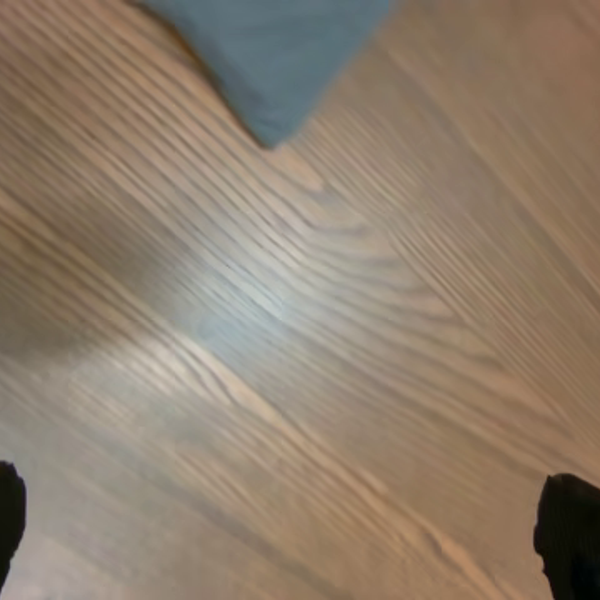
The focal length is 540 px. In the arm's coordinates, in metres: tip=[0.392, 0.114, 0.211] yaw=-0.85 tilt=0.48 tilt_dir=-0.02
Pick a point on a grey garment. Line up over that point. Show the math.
Grey garment: pixel (275, 47)
Going straight down, the gripper lands at: (150, 318)
Gap right in the picture ≈ 0.062 m
Gap up in the picture ≈ 0.144 m
Picture right, in the arm's axes = (cos(yaw), sin(yaw)) = (cos(-0.85), sin(-0.85)) = (0.660, -0.751)
Picture up, in the arm's axes = (-sin(yaw), cos(yaw)) = (0.751, 0.660)
Move = gap right × picture right + gap up × picture up = 0.062 × (0.660, -0.751) + 0.144 × (0.751, 0.660) = (0.149, 0.048) m
Goal = tip + move = (0.392, 0.114) + (0.149, 0.048) = (0.541, 0.162) m
Distance to move = √(0.149² + 0.048²) = 0.157 m
Lined up before moving (within 0.02 m)? 0.157 ≥ 0.02, so no
